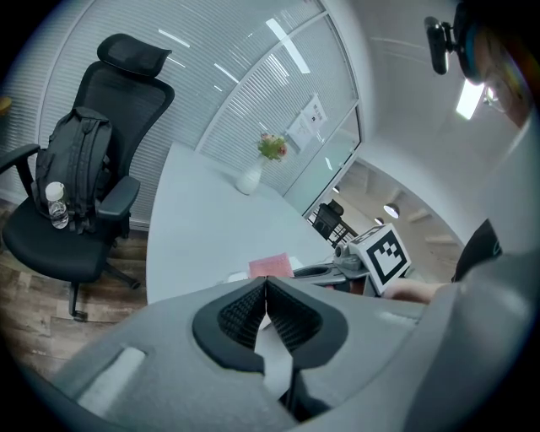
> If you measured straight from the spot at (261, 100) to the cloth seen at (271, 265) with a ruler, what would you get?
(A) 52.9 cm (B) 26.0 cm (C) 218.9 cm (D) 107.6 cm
D
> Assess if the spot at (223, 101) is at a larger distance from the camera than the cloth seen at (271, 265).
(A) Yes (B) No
A
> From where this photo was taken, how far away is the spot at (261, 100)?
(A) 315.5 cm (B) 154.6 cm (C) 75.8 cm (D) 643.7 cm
C
